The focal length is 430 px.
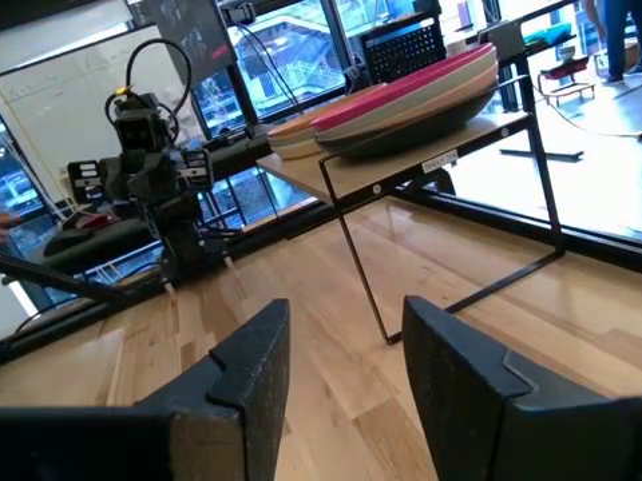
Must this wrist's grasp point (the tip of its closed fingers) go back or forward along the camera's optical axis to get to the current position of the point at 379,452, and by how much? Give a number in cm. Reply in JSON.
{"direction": "forward", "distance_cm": 18.8}

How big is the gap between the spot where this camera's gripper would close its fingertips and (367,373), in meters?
0.285

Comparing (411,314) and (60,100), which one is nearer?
(411,314)

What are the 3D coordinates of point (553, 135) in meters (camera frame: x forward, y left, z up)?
(3.531, -1.856, 0.842)

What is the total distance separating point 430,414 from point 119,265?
3.528 feet

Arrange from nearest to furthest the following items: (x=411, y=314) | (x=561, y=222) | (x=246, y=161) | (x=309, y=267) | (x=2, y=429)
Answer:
1. (x=2, y=429)
2. (x=411, y=314)
3. (x=561, y=222)
4. (x=309, y=267)
5. (x=246, y=161)

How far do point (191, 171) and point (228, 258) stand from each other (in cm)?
21.5

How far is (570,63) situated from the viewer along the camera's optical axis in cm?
389.8

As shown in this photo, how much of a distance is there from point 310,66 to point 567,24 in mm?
1852

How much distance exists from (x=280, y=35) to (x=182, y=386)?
386.9 cm

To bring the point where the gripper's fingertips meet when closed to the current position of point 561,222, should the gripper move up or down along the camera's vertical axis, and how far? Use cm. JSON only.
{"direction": "up", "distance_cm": 3.7}

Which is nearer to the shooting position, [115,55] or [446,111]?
[446,111]

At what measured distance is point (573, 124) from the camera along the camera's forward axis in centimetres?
355.4

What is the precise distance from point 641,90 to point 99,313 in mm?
4644

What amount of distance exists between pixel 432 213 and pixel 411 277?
0.189 m

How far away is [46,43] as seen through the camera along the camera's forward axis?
2862 millimetres

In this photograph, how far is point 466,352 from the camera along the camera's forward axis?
0.075 m

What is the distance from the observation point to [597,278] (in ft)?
1.280

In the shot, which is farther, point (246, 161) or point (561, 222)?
point (246, 161)

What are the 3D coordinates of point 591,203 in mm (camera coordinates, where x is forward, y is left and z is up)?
(2380, -1458, 198)

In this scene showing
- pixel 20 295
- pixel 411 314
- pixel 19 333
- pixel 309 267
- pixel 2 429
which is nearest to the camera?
pixel 2 429

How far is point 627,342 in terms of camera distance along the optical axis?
314 millimetres

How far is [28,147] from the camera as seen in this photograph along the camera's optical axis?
283.5 cm

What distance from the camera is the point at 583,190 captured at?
2.555 m

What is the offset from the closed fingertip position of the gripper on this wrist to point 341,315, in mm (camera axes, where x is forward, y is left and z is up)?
(364, -15, -63)

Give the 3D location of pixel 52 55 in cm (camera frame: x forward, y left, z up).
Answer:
(276.4, 176.1, 121.5)

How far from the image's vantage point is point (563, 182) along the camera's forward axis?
274.8 centimetres
